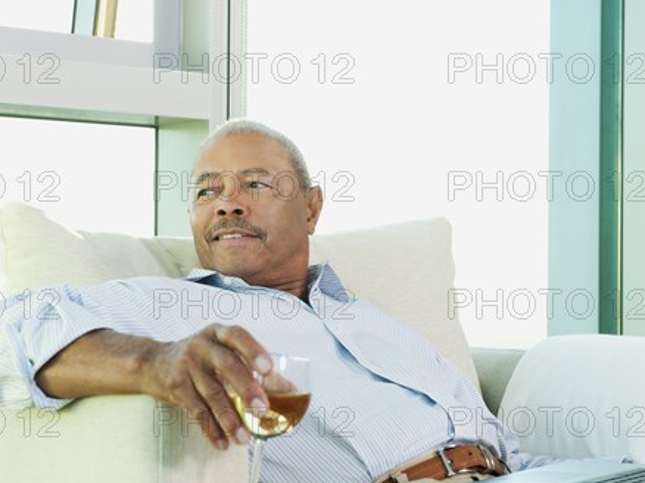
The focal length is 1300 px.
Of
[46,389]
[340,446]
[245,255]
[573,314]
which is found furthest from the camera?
[573,314]

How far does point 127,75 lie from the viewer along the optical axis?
292 centimetres

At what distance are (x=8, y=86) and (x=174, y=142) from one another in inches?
18.5

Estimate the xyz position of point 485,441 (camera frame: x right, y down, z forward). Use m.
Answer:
(0.25, 0.31, 2.00)

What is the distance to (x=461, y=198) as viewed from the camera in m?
3.75

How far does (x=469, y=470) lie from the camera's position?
6.29 ft

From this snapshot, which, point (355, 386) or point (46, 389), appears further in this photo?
point (355, 386)

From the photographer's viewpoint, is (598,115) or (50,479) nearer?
(50,479)

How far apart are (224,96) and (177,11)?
0.30 meters

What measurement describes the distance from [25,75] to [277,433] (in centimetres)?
168

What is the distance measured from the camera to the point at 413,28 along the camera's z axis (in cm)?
362

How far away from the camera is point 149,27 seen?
3.19m

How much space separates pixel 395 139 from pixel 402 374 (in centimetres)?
163

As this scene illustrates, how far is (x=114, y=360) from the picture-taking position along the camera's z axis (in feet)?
4.56

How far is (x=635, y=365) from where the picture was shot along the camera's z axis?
7.48ft

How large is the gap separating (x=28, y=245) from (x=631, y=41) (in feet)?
8.23

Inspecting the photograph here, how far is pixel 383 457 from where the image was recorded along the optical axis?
5.92 ft

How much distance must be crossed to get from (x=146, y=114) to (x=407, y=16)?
0.97 m

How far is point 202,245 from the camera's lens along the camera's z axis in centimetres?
218

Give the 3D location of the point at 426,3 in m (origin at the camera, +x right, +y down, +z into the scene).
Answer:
(0.29, -0.67, 3.67)

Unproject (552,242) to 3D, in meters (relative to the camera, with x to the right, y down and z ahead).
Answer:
(0.69, 0.00, 3.92)

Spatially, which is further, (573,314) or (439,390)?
(573,314)

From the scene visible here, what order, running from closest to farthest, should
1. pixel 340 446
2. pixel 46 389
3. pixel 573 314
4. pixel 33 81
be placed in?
pixel 46 389
pixel 340 446
pixel 33 81
pixel 573 314
